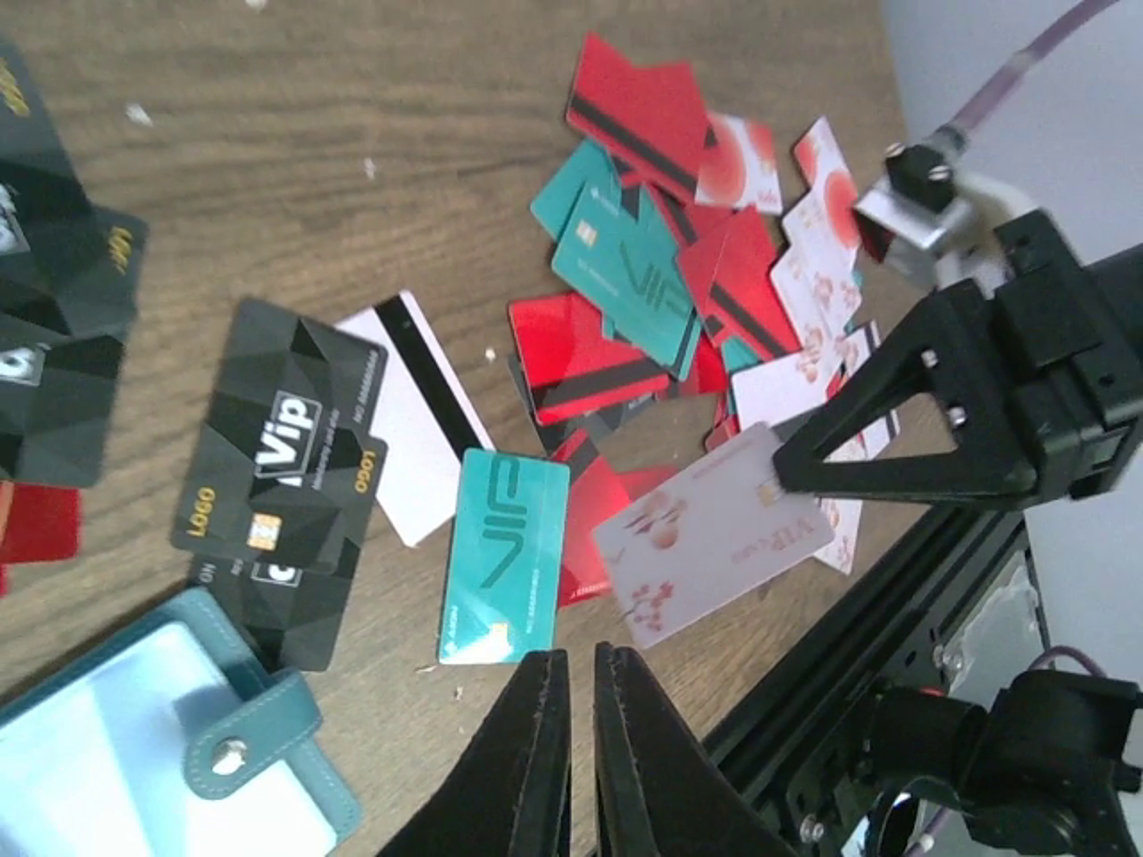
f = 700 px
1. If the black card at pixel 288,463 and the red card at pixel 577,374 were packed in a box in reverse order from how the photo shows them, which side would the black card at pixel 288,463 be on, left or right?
right
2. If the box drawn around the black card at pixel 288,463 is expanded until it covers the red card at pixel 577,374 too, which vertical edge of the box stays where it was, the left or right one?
left
